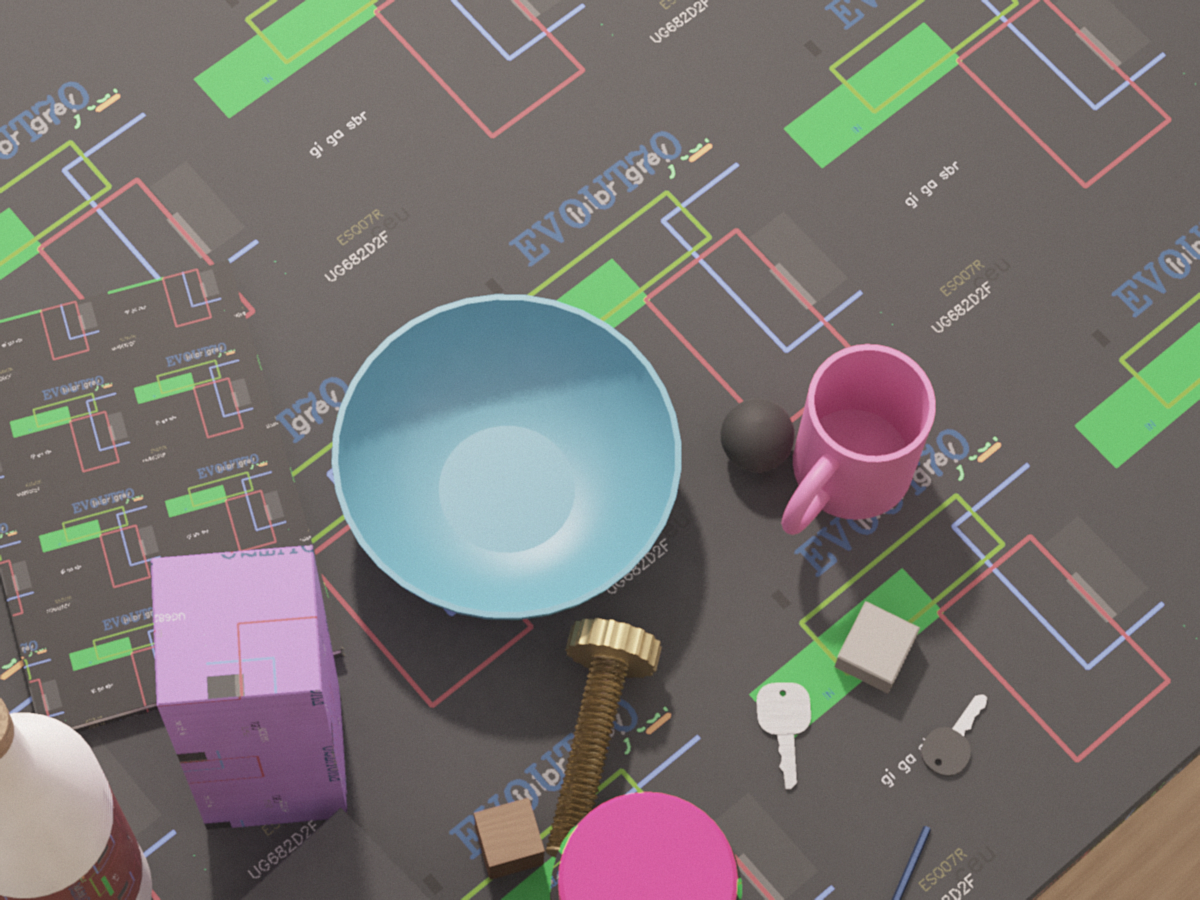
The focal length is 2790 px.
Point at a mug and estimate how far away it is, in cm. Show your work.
Position in the image: (862, 420)
Edges: (799, 430), (918, 460)
Span in the image = √((918 − 799)² + (460 − 430)²) = 123 px
Real span ≈ 6.3 cm
Distance from the camera = focal length × real span ÷ span in the image = 2790 × 6.3 ÷ 123 = 142.9 cm
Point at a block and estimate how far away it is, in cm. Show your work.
Position in the image: (509, 838)
Edges: (500, 806), (518, 871)
Span in the image = √((518 − 500)² + (871 − 806)²) = 67 px
Real span ≈ 3.5 cm
Distance from the camera = focal length × real span ÷ span in the image = 2790 × 3.5 ÷ 67 = 145.7 cm
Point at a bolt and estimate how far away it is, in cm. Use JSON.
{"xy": [608, 671], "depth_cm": 143.4}
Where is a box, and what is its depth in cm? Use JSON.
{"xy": [249, 685], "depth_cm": 123.1}
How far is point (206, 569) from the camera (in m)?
1.250
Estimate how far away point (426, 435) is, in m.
1.506
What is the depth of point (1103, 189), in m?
1.584
